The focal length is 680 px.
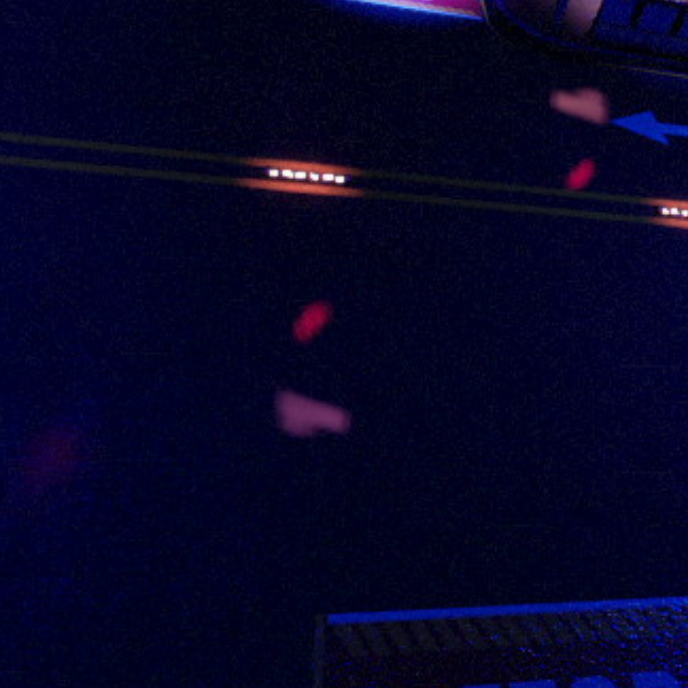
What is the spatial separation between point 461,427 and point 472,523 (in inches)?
41.6

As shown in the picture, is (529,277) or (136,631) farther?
(529,277)

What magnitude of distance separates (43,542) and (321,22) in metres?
10.1

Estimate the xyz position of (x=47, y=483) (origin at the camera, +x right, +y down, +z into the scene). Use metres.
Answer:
(-2.58, 1.17, 6.99)

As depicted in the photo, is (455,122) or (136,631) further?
(455,122)

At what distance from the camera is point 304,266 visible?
29.0 ft

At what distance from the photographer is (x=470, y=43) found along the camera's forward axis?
12.9 metres

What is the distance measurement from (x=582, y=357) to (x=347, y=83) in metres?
6.42

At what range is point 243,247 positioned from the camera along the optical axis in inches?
352

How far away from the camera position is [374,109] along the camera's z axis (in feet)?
36.5

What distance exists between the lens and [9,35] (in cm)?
1124

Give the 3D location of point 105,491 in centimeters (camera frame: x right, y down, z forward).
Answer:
(-208, 126, 697)

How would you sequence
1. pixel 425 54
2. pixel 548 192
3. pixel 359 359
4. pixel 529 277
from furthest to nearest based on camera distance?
1. pixel 425 54
2. pixel 548 192
3. pixel 529 277
4. pixel 359 359

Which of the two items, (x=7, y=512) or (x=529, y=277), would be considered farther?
(x=529, y=277)

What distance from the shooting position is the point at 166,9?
1229cm

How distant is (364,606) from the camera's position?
6.49 metres

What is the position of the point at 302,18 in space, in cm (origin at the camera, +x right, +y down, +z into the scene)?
(-80, -634, 1272)

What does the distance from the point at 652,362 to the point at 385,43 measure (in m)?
8.01

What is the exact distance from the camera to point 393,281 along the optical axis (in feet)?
28.9

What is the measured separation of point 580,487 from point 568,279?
10.2 ft

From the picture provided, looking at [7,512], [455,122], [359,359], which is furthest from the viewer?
[455,122]

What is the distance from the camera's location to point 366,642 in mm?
6323

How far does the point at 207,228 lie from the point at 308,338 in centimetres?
218
